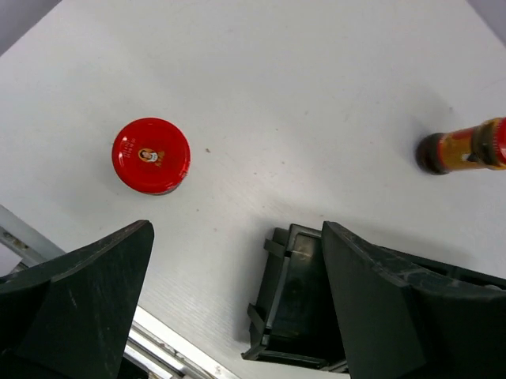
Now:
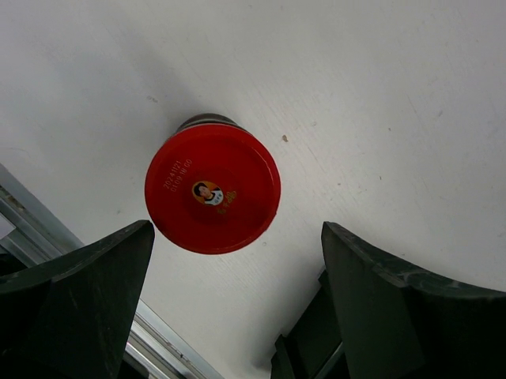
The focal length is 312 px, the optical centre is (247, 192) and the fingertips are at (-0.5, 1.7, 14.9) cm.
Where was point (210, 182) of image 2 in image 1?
[148, 149]
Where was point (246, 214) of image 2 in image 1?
[171, 164]
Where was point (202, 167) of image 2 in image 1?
[143, 141]
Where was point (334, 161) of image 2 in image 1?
[246, 158]
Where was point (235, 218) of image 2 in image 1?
[166, 167]
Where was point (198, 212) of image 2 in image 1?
[144, 167]
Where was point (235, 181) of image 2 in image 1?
[163, 146]
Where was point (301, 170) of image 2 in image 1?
[225, 170]
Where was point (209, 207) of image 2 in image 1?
[150, 163]
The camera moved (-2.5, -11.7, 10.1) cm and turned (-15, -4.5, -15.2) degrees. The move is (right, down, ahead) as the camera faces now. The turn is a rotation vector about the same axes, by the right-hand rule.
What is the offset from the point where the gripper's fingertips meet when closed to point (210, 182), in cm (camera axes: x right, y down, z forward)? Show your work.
Same point in image 1: (148, 149)
Lens distortion: small
Without the rotation = (148, 149) rotated by (15, 4.5, 15.2) degrees = (194, 40)
Shift in y = 40 - 182 = -142 px
Pixels from centre = 40 - 192 = -152 px
Depth = (focal length × move down - pixels from centre × move ahead) / shift = (312 × (-11.7) - (-152) × 10.1) / (-142) = (-3650.4 - (-1535.2)) / (-142) = -2115.2 / (-142) = 14.9 cm
Right of the camera = (x - centre x) × depth / focal length = (210 - 247) × 14.9 / 312 = -1.8 cm
Down from the camera = (y - centre y) × depth / focal length = (182 - 192) × 14.9 / 312 = -0.5 cm
From the fingertips = (right, down, depth) - fingertips = (-1.8, -0.5, 14.9) - (-0.5, 1.7, 14.9) = (-1.3, -2.2, 0.0) cm
Between the fingers? no
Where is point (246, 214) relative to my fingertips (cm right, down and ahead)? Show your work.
Same point in image 1: (171, 164)
Lens distortion: small
Without the rotation = (171, 164) rotated by (15, 4.5, 15.2) degrees = (214, 62)
Shift in y = 62 - 214 = -152 px
Pixels from centre = 62 - 192 = -130 px
Depth = (focal length × move down - pixels from centre × move ahead) / shift = (312 × (-11.7) - (-130) × 10.1) / (-152) = (-3650.4 - (-1313)) / (-152) = -2337.4 / (-152) = 15.4 cm
Right of the camera = (x - centre x) × depth / focal length = (246 - 247) × 15.4 / 312 = 0.0 cm
Down from the camera = (y - centre y) × depth / focal length = (214 - 192) × 15.4 / 312 = 1.1 cm
From the fingertips = (right, down, depth) - fingertips = (0.0, 1.1, 15.4) - (-0.5, 1.7, 14.9) = (0.5, -0.6, 0.5) cm
Between the fingers? maybe
